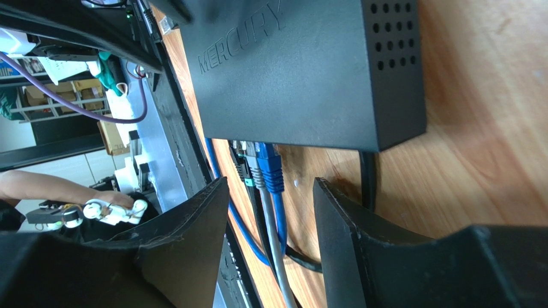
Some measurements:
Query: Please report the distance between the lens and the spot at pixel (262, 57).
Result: Maybe 11.7 centimeters.
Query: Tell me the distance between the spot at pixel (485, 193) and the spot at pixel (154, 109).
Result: My estimate is 51.5 centimeters.
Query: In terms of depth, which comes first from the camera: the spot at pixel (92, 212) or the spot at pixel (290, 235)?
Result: The spot at pixel (290, 235).
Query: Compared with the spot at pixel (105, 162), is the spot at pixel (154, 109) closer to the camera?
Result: Yes.
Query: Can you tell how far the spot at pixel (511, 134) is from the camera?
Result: The spot at pixel (511, 134) sits about 7.7 centimeters away.
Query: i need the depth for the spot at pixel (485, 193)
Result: About 8.6 centimeters.
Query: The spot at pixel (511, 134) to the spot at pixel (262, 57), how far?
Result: About 8.9 centimeters apart.
